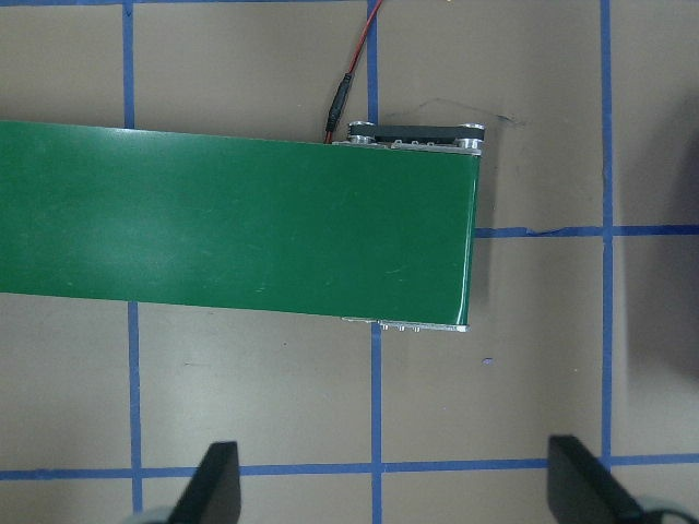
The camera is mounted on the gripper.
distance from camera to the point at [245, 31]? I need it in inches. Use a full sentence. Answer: Along the camera's viewing axis, the point at [245, 31] is 19.7 in out.
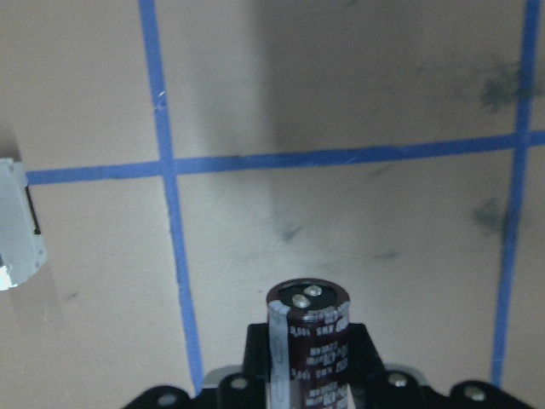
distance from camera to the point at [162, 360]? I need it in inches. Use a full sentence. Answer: Along the camera's viewing axis, the point at [162, 360] is 11.5 in out.
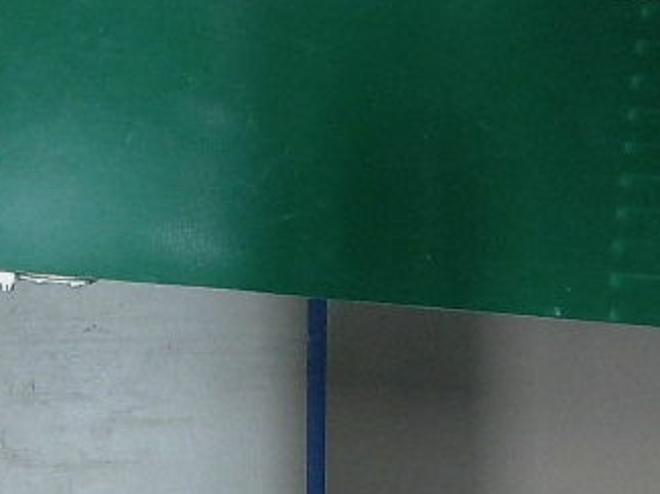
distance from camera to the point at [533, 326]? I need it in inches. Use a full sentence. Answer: Along the camera's viewing axis, the point at [533, 326] is 20.2 in out.
